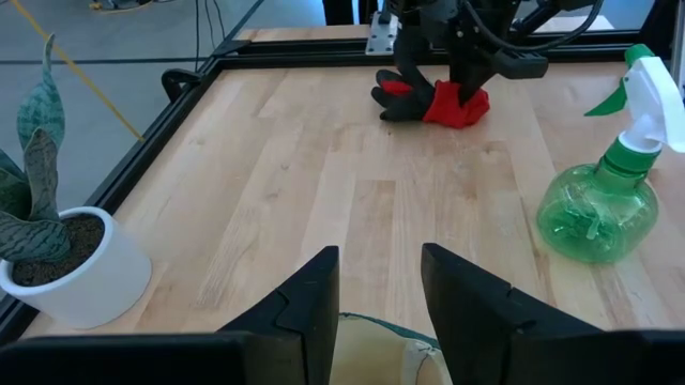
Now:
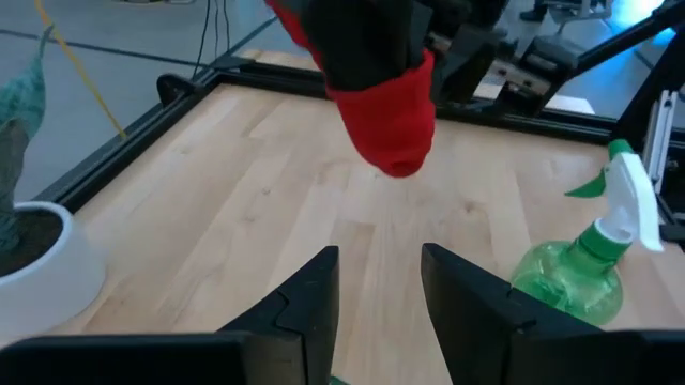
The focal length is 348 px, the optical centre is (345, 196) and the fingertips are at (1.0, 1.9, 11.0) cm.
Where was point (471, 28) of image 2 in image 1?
out of view
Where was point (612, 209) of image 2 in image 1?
[636, 119]
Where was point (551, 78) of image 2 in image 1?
[558, 3]
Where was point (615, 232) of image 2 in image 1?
[642, 143]
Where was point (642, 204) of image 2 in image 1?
[668, 108]
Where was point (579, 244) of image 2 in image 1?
[605, 163]
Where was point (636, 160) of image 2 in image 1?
[658, 64]
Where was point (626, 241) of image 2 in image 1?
[655, 149]
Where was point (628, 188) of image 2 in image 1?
[651, 94]
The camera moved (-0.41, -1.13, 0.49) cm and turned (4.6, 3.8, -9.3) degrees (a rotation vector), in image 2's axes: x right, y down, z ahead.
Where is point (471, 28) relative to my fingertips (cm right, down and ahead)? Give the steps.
In image 1: out of view, so can't triangulate
Estimated depth ≈ 23.7 cm
Right of the camera ≈ 8.7 cm
Down from the camera ≈ -11.6 cm
Offset = (right, down, depth) - fingertips = (8.7, -11.6, 23.7) - (1.0, 1.9, 11.0) = (7.7, -13.5, 12.7) cm
Would the fingertips close on that exact spot? no
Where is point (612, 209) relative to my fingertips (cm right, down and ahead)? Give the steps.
In image 1: (636, 119)
Lens distortion: small
Corrected for the turn = (636, 119) rotated by (-4.6, -3.8, 9.3) degrees = (602, 194)
Shift in y = 194 - 209 = -15 px
Pixels from centre = 194 - 196 = -2 px
Depth = (focal length * move down - pixels from centre * move ahead) / shift = (348 * (-1.13) - (-2) * 0.49) / (-15) = (-393.24 - (-0.98)) / (-15) = -392.26 / (-15) = 26.2 cm
Right of the camera ≈ 20.5 cm
Down from the camera ≈ 1.0 cm
Offset = (right, down, depth) - fingertips = (20.5, 1.0, 26.2) - (1.0, 1.9, 11.0) = (19.5, -0.9, 15.2) cm
Would the fingertips close on that exact spot? no
